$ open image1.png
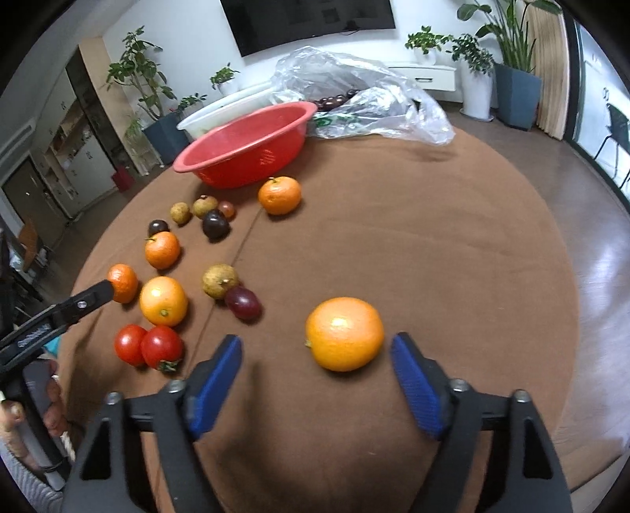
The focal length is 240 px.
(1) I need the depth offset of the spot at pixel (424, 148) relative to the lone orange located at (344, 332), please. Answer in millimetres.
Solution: Roughly 139 millimetres.
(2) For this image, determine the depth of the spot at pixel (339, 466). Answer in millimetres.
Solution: Close to 89 millimetres.
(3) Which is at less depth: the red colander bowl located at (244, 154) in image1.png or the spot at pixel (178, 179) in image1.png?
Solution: Should be the red colander bowl located at (244, 154) in image1.png.
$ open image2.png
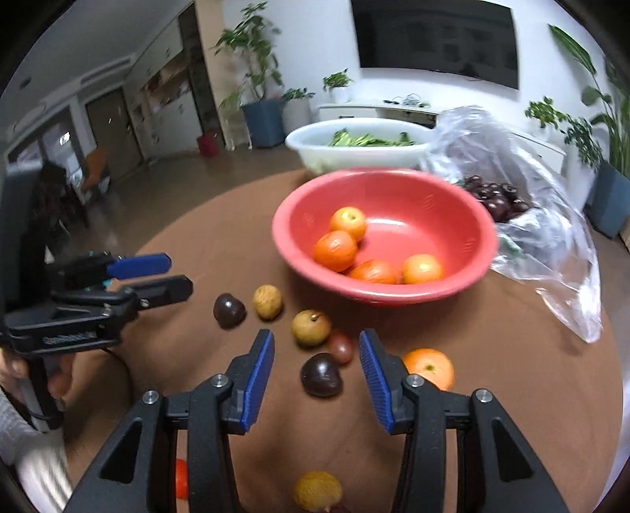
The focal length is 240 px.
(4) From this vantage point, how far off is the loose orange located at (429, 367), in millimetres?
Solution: Looks like 124 millimetres.
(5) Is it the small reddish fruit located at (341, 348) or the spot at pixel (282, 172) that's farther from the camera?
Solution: The spot at pixel (282, 172), I'd say.
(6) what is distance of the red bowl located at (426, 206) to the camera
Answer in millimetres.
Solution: Estimated at 242 millimetres.
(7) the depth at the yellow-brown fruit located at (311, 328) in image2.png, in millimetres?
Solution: The depth is 163 millimetres.
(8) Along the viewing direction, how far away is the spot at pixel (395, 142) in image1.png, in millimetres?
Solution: Roughly 261 millimetres.
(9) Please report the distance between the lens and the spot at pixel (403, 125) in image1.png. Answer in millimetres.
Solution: Around 219 millimetres.
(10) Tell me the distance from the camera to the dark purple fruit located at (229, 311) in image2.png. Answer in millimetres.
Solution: About 190 millimetres from the camera.
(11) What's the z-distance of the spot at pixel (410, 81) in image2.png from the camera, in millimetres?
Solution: Roughly 1405 millimetres.
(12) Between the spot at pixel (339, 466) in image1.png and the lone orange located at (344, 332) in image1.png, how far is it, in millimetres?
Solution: Close to 68 millimetres.
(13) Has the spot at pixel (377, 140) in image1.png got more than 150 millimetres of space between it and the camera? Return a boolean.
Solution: true
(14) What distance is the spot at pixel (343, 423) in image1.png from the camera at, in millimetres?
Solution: 102 millimetres from the camera.
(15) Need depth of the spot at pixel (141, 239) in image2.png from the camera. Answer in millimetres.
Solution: Looks like 1501 millimetres.
